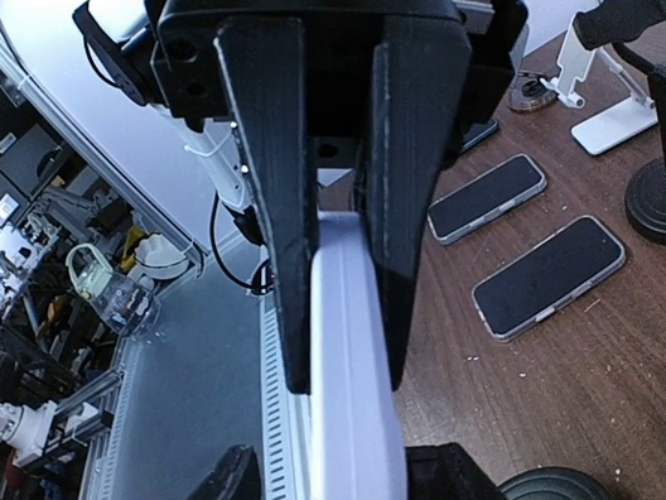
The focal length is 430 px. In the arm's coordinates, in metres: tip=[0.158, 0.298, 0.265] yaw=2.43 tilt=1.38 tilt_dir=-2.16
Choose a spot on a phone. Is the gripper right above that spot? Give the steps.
Phone: at (582, 254)
Where the gripper would land: below the picture
Gap right in the picture: about 0.122 m
Gap up in the picture: about 0.237 m
Picture right, in the arm's axes = (cos(yaw), sin(yaw)) = (cos(2.43), sin(2.43)) = (-0.757, 0.653)
Picture up, in the arm's axes = (-sin(yaw), cos(yaw)) = (-0.653, -0.757)
Move = gap right * picture right + gap up * picture up = 0.122 * (-0.757, 0.653) + 0.237 * (-0.653, -0.757) = (-0.247, -0.100) m
Goal = tip + move = (0.158, 0.298) + (-0.247, -0.100) = (-0.089, 0.198) m
Distance to move = sqrt((-0.247)^2 + (-0.100)^2) = 0.266 m
Lined up (within 0.02 m)? 0.266 >= 0.02, so no
